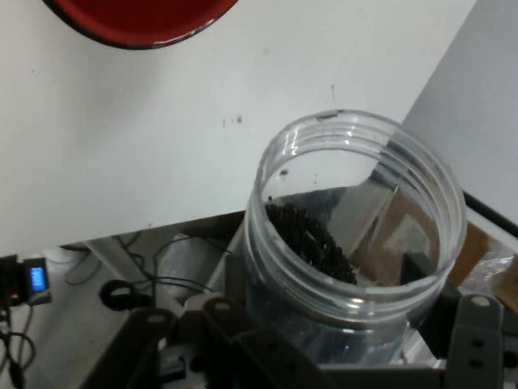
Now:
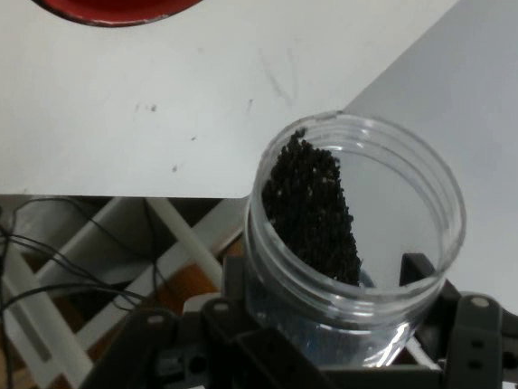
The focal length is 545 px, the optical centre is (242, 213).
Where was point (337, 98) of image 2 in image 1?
[424, 56]
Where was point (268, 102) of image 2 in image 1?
[350, 81]
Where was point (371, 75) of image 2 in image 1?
[454, 22]
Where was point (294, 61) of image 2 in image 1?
[364, 32]
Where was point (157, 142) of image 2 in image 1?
[252, 150]
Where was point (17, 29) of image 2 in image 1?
[98, 80]
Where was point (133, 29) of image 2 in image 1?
[197, 49]
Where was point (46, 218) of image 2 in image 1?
[186, 259]
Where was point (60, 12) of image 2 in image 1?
[118, 45]
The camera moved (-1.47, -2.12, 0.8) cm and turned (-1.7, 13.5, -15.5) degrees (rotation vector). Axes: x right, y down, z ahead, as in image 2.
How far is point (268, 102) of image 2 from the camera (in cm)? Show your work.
Match in image 1: (350, 81)
Lens distortion: small
Without the rotation = (350, 81) rotated by (1.7, -13.5, 15.5) degrees = (255, 84)
Parallax in y = 84 - 102 = -18 px
Pixels from centre = 84 - 213 = -129 px
Depth = (focal length × move down - pixels from centre × move ahead) / parallax = (545 × (-2.12) - (-129) × 0.8) / (-18) = (-1155.4 - (-103.2)) / (-18) = -1052.2 / (-18) = 58.5 cm
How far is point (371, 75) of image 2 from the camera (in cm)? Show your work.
Match in image 1: (454, 22)
Lens distortion: small
Without the rotation = (454, 22) rotated by (1.7, -13.5, 15.5) degrees = (361, 61)
Parallax in y = 61 - 75 = -14 px
Pixels from centre = 61 - 213 = -152 px
Depth = (focal length × move down - pixels from centre × move ahead) / parallax = (545 × (-2.12) - (-152) × 0.8) / (-14) = (-1155.4 - (-121.6)) / (-14) = -1033.8 / (-14) = 73.8 cm
